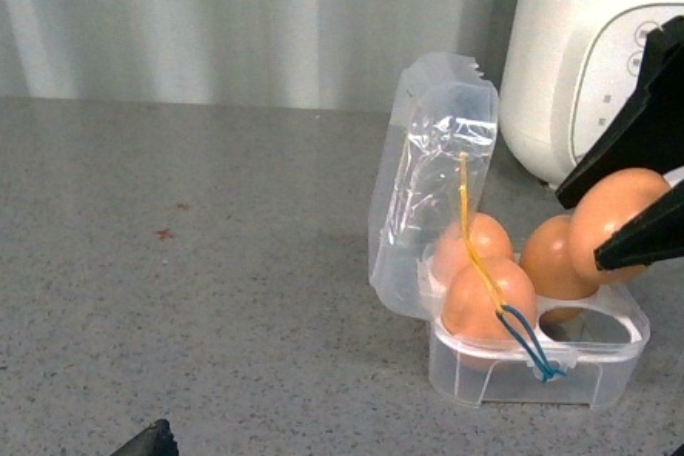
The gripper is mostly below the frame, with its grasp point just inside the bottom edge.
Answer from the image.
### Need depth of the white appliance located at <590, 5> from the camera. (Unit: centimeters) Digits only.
42.8

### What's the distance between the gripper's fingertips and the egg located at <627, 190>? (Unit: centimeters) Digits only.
19.0

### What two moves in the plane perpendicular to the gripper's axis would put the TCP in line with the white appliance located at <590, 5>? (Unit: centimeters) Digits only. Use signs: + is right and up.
14.5, 4.3

